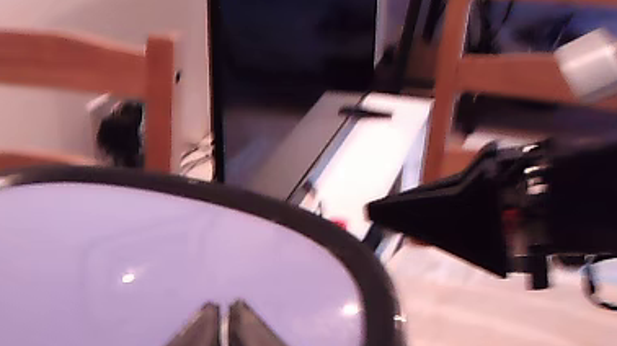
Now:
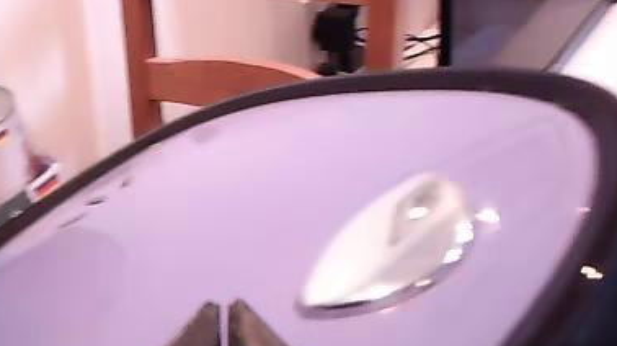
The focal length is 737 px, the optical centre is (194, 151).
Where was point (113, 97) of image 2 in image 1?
out of view
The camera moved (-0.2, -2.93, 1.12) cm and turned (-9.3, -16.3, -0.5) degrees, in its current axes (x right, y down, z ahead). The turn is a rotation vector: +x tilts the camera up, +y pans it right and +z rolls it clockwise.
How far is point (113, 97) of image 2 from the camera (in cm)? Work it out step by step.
Match in image 1: out of view, so can't triangulate
Depth ≈ 85.5 cm
